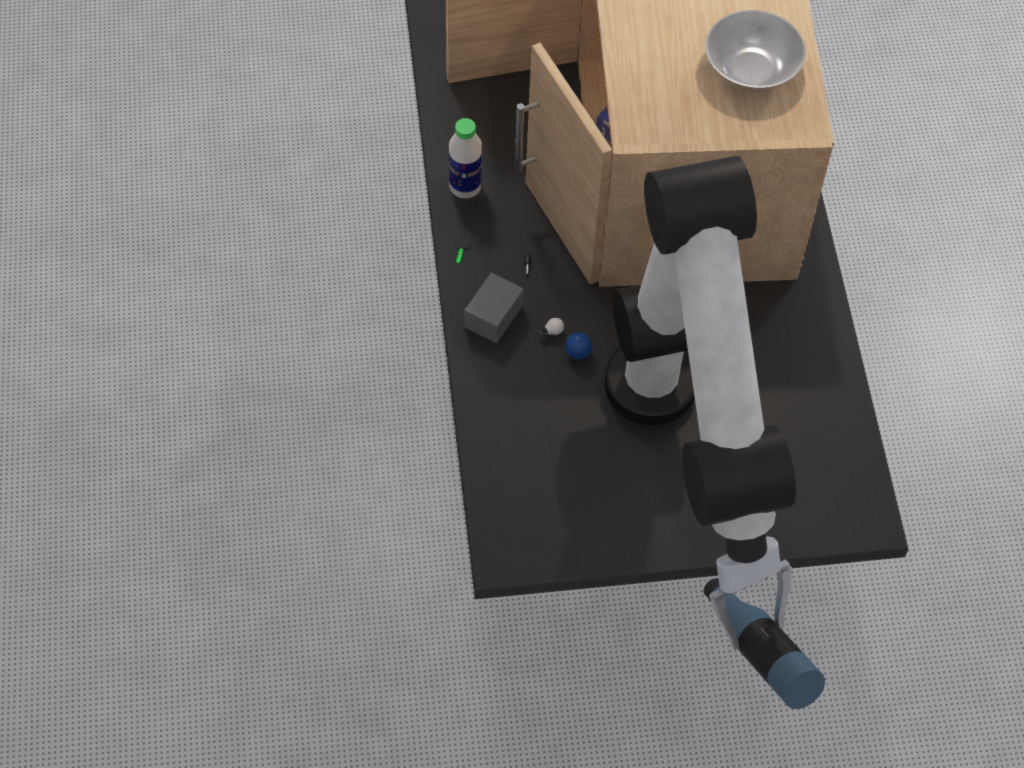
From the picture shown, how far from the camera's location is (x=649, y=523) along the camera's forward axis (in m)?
2.756

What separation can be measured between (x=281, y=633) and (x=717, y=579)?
104.3cm

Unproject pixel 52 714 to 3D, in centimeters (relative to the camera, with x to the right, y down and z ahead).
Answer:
(-78.0, 56.1, 330.4)

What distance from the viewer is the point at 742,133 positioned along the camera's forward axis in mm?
2701

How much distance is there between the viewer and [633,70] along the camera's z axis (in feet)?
9.036

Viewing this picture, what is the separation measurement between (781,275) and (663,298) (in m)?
0.457

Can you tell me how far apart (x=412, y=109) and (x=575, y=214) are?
3.857ft

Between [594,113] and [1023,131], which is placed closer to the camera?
[594,113]

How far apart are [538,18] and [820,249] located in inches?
22.56

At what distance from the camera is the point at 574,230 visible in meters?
2.925

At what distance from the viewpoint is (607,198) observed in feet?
9.128

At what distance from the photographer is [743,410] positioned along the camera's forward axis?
2340 mm

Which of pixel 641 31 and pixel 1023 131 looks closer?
pixel 641 31

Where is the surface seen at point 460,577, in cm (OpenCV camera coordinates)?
(-9.1, 34.3, 345.0)

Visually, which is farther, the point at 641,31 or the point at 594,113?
the point at 594,113

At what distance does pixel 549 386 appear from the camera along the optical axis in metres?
2.868

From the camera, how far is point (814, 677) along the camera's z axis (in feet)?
8.003
